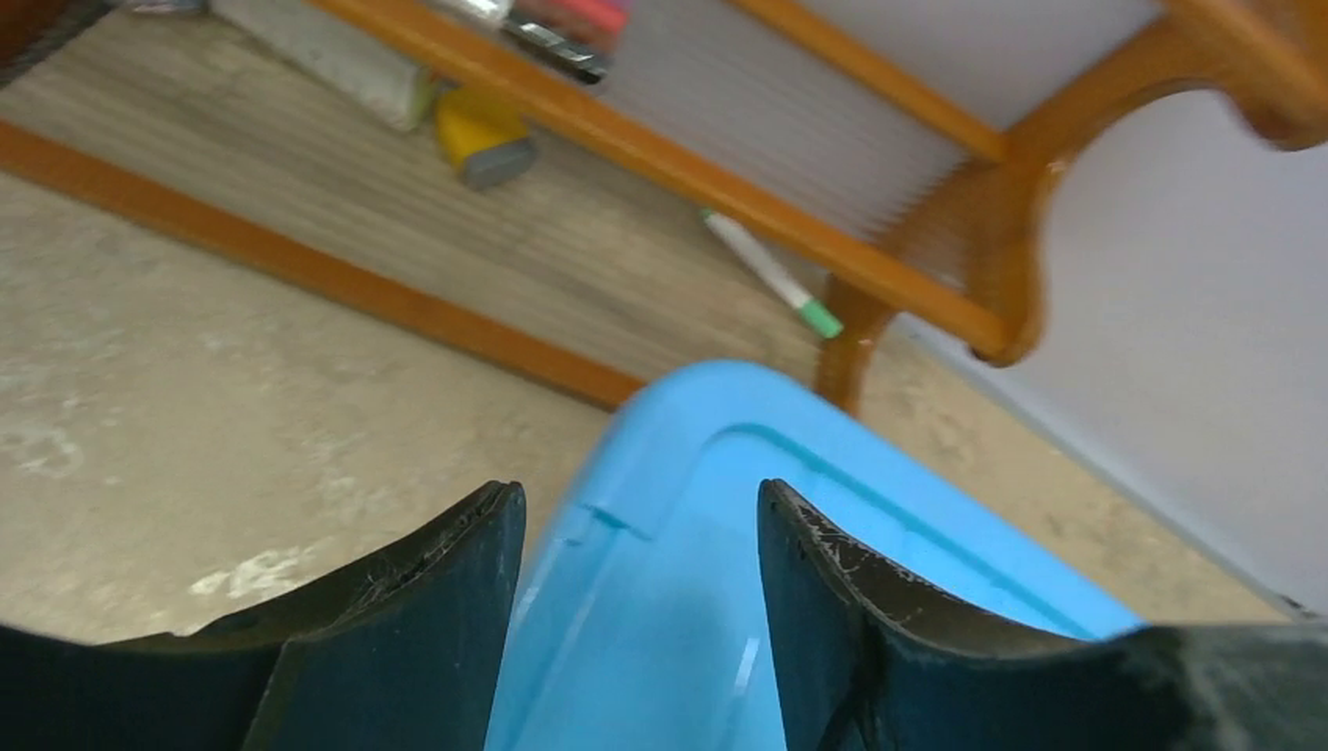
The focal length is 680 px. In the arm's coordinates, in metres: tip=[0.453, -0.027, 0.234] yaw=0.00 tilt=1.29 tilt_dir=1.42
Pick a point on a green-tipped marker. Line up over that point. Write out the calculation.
Green-tipped marker: at (822, 329)
Spot straight below the gripper: (588, 517)
Error right in the picture ~ 0.221 m
Error up in the picture ~ 0.180 m
Picture right, in the arm's axes = (cos(yaw), sin(yaw)) = (cos(0.00), sin(0.00)) = (1.000, 0.000)
Picture up, in the arm's axes = (-sin(yaw), cos(yaw)) = (0.000, 1.000)
Move = error right * picture right + error up * picture up = 0.221 * (1.000, 0.000) + 0.180 * (0.000, 1.000) = (0.221, 0.180) m
Target = tip + move = (0.453, -0.027) + (0.221, 0.180) = (0.674, 0.153) m
Length of the move = sqrt(0.221**2 + 0.180**2) = 0.285 m
Lined up before moving (within 0.02 m)? 0.285 >= 0.02, so no
